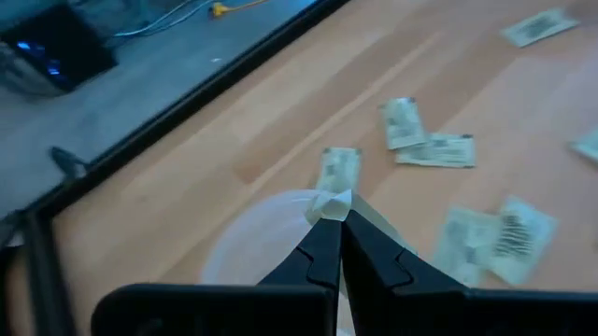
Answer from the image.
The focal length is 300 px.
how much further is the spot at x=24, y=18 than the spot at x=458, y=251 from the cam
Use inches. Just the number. 65.5
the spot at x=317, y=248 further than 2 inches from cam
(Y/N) Y.
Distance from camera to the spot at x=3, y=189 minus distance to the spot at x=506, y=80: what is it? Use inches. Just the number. 55.9
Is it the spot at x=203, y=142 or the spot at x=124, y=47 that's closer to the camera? spot at x=203, y=142
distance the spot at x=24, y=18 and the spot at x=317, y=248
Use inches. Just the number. 105.8
